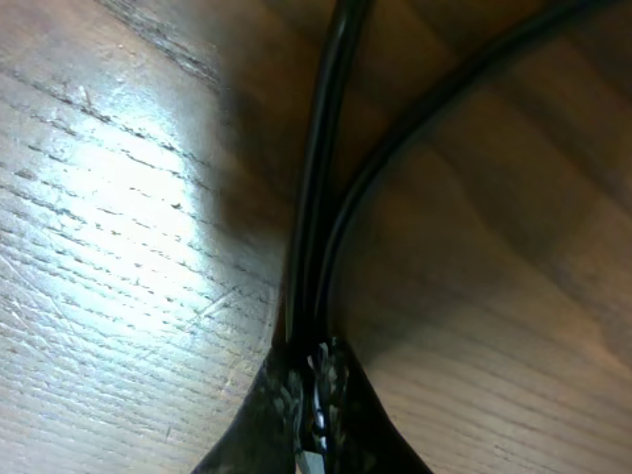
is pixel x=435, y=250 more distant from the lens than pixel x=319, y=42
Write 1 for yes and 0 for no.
1
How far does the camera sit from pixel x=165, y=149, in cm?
Around 7.2 cm
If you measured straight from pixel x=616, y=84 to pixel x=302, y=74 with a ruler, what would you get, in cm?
Around 5.1 cm
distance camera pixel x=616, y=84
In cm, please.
Around 7.0 cm
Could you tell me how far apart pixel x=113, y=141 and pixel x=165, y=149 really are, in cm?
Around 0.9 cm
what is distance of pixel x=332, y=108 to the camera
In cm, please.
Around 6.6 cm
